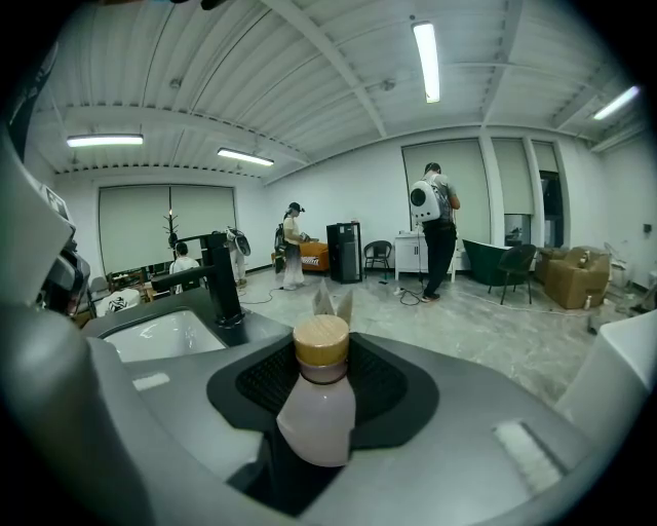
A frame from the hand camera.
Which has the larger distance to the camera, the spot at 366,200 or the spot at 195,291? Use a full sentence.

Between the spot at 366,200 and the spot at 195,291, the greater distance from the camera belongs to the spot at 366,200.

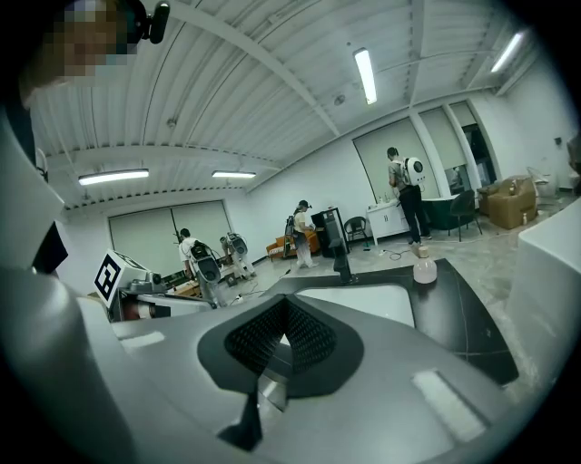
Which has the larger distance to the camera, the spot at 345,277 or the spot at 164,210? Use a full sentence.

Between the spot at 345,277 and the spot at 164,210, the greater distance from the camera belongs to the spot at 164,210.

